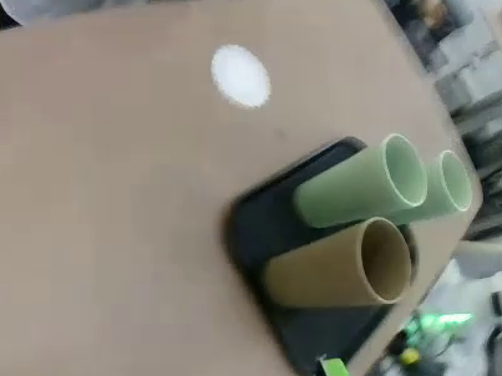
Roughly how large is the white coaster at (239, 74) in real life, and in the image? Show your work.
Actual size ≈ 9.5 cm
Edges: (216, 51), (266, 101)
Size in pixels = √((266 - 216)² + (101 - 51)²) = 71 px
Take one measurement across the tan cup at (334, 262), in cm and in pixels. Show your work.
Actual size ≈ 7.5 cm
Edges: (325, 238), (353, 306)
Size in pixels = √((353 - 325)² + (306 - 238)²) = 74 px
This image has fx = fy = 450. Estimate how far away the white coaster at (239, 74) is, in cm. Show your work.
Depth = focal length · actual size / size in pixels = 450 · 9.5 / 71 = 60.2 cm
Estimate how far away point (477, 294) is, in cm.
87.1
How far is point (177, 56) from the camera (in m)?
0.531
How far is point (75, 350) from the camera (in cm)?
40.0
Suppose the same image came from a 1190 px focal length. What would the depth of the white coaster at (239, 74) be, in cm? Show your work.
Depth = focal length · actual size / size in pixels = 1190 · 9.5 / 71 = 159.2 cm
